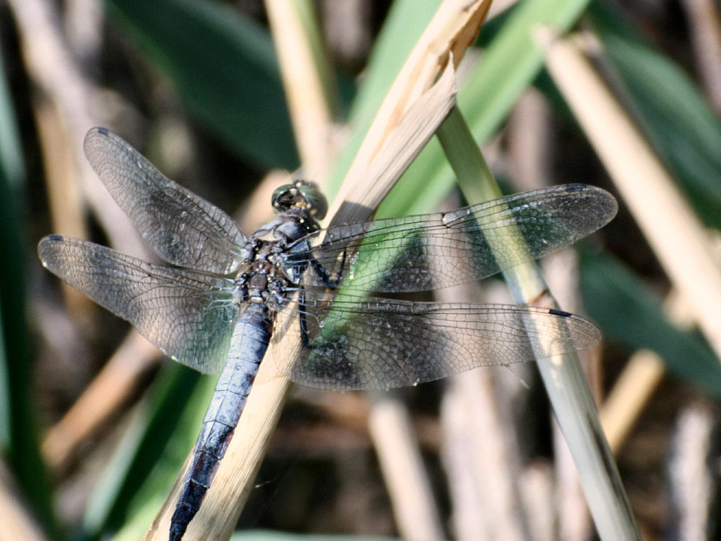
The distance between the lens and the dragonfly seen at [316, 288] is 11.4 centimetres.
